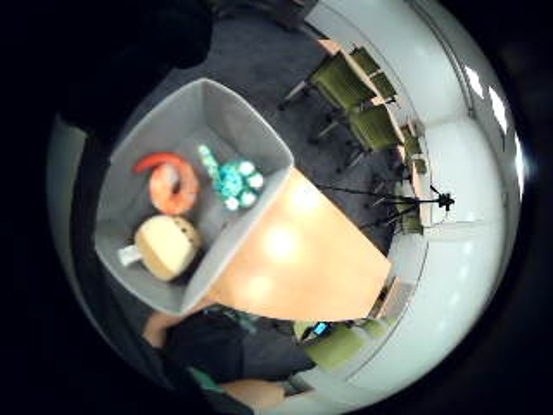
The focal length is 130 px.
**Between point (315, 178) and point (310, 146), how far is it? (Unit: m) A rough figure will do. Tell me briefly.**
Around 0.4 meters, point to point.

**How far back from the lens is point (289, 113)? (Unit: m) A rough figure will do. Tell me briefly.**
1.3 meters or so.

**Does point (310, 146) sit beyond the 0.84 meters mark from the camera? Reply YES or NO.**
YES

